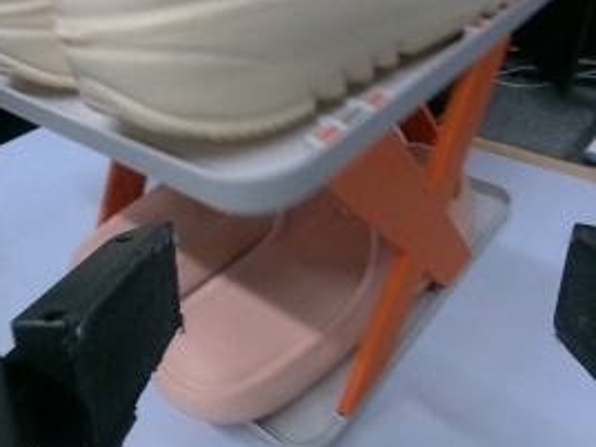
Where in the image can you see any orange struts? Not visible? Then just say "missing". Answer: (405,252)
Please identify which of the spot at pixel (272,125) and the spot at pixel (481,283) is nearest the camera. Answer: The spot at pixel (272,125).
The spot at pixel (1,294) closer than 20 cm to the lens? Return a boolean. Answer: False
